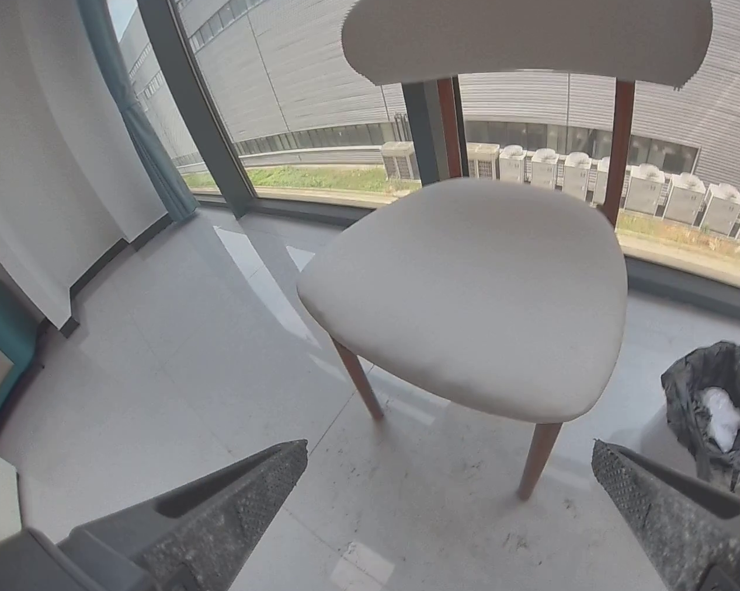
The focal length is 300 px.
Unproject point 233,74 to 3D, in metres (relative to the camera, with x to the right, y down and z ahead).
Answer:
(-0.716, -1.062, 1.276)

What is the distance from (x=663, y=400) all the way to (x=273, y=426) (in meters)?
0.975

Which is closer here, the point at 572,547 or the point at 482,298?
the point at 482,298

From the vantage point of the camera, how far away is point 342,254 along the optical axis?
423 mm

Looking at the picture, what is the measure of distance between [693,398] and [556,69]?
1.666 feet

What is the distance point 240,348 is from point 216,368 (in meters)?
0.106

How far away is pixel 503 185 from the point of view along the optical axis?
44.6 cm

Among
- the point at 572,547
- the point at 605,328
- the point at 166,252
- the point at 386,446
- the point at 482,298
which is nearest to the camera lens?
the point at 605,328

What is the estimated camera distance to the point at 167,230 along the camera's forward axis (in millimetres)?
2223

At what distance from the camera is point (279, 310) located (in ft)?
3.624

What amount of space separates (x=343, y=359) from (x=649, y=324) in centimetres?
78.9

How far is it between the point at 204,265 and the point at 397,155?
1.150 meters

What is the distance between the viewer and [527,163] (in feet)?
2.500

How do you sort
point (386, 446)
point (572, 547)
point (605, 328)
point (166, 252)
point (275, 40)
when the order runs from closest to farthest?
point (605, 328), point (572, 547), point (386, 446), point (275, 40), point (166, 252)

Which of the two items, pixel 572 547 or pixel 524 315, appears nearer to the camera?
pixel 524 315

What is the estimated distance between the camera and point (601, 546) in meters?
0.345

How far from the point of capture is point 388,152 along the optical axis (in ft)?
3.538

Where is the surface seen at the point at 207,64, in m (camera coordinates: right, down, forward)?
(-0.931, -1.204, 1.336)

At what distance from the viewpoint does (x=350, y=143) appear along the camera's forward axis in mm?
1162

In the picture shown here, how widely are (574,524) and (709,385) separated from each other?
1.190 ft

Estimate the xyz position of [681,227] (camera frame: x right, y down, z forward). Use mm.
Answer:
(833, -197, 542)

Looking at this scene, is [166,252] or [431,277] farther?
[166,252]

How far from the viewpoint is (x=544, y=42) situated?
0.784 ft
